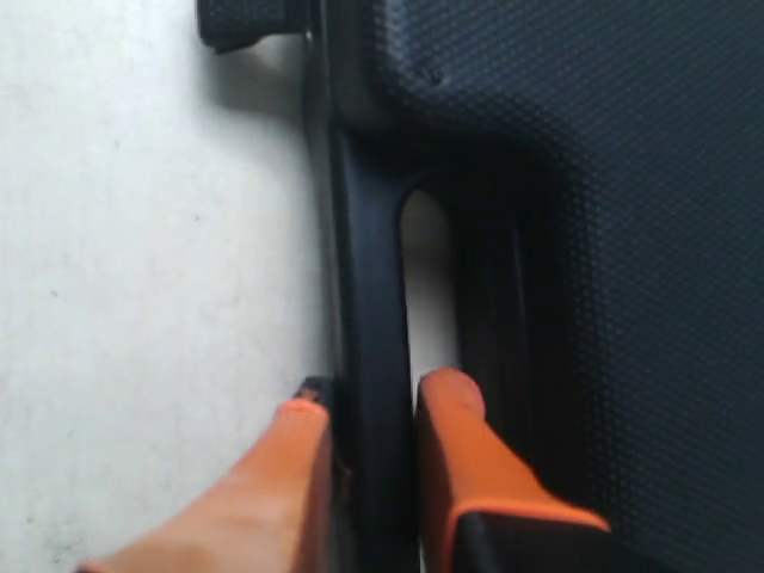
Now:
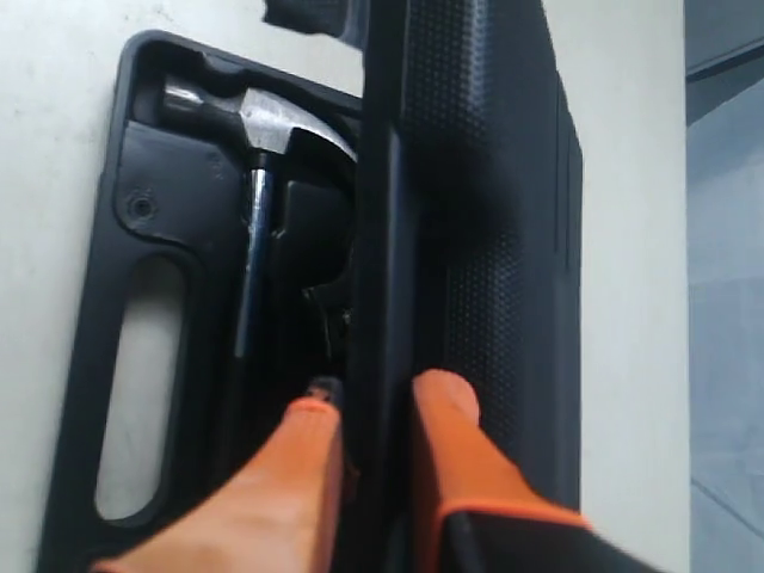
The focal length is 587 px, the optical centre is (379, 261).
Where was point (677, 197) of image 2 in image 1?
out of view
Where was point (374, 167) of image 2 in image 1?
moved
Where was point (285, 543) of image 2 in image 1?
on the gripper
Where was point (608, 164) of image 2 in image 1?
out of view
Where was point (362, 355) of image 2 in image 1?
moved
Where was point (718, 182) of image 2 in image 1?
out of view
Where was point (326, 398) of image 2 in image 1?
on the gripper
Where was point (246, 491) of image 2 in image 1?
on the gripper
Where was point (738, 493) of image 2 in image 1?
out of view
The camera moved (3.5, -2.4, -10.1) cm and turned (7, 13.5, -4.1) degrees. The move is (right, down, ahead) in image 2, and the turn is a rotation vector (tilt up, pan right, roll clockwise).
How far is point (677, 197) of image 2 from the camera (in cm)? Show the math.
Match in image 1: out of view, so can't triangulate
Depth by eye ~ 49.3 cm
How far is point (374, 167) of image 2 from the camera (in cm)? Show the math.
Match in image 1: it moved, so can't triangulate
Depth by eye ~ 12.0 cm
